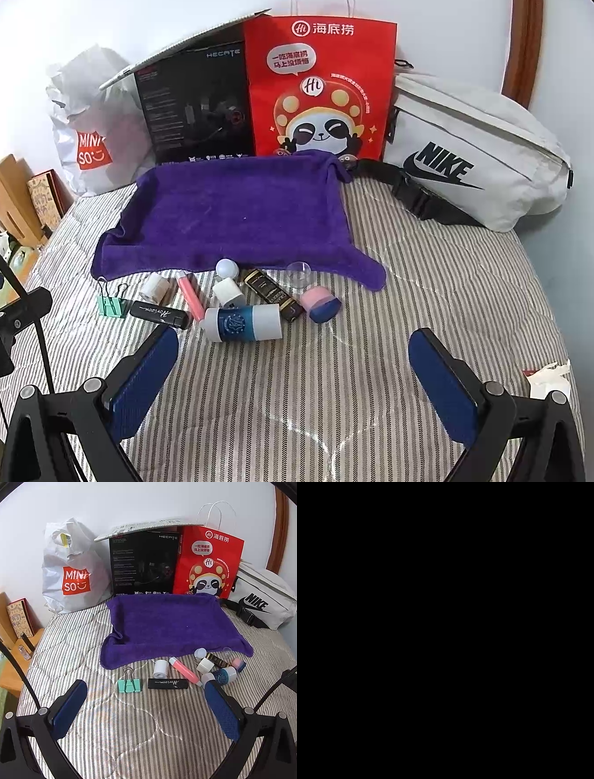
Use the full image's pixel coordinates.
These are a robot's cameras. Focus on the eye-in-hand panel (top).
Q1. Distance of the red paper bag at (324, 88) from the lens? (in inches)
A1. Roughly 14.8 inches from the viewpoint.

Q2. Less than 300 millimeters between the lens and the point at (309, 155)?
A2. no

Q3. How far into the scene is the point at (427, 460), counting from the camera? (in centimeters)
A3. Roughly 16.4 centimeters.

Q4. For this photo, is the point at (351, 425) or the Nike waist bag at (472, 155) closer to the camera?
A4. That would be the point at (351, 425).

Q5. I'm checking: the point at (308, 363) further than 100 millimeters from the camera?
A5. yes

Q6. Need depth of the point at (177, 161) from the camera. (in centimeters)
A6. Maybe 49.2 centimeters.

